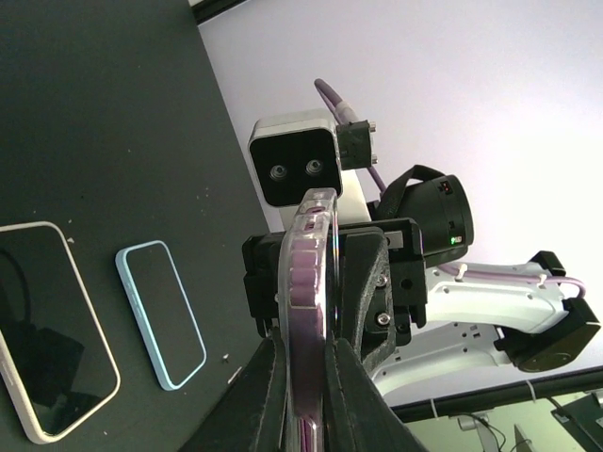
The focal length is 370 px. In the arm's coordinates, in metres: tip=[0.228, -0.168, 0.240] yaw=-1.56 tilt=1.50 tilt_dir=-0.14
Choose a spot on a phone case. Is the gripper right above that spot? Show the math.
Phone case: pixel (137, 303)
Where the gripper would land: left of the picture
Error right in the picture: about 0.098 m
Error up in the picture: about 0.193 m
Picture right, in the arm's axes = (cos(yaw), sin(yaw)) = (cos(-1.56), sin(-1.56)) = (0.011, -1.000)
Picture up, in the arm's axes = (-sin(yaw), cos(yaw)) = (1.000, 0.011)
Move = error right * picture right + error up * picture up = 0.098 * (0.011, -1.000) + 0.193 * (1.000, 0.011) = (0.194, -0.096) m
Target = tip + move = (0.228, -0.168) + (0.194, -0.096) = (0.422, -0.264) m
Length of the move = sqrt(0.194^2 + (-0.096)^2) = 0.216 m
Lined up (within 0.02 m)? 0.216 >= 0.02, so no
